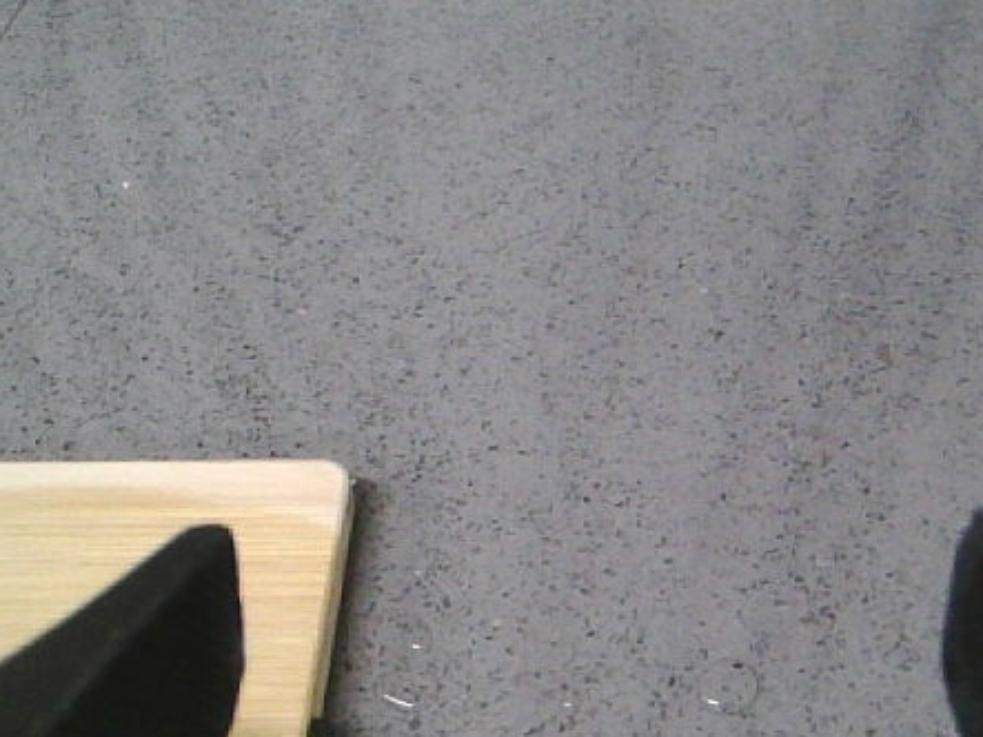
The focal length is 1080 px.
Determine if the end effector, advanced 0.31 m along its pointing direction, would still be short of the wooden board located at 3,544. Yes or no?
no

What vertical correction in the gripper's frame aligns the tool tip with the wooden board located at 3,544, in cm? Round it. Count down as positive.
11

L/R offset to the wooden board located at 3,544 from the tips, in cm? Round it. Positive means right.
-18

